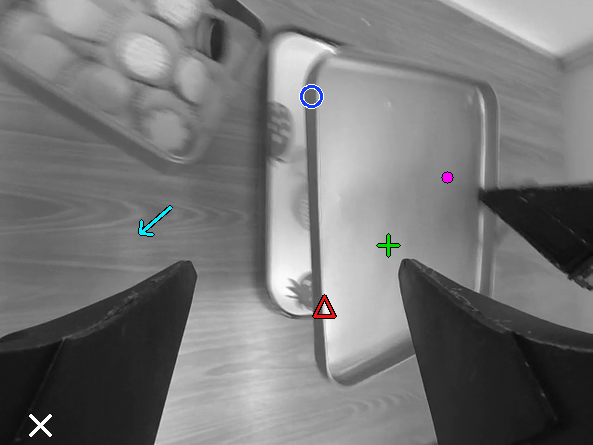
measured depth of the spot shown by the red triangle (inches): 8
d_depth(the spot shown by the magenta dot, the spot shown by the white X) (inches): 8
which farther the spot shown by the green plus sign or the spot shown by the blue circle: spot shown by the green plus sign
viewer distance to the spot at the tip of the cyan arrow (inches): 14
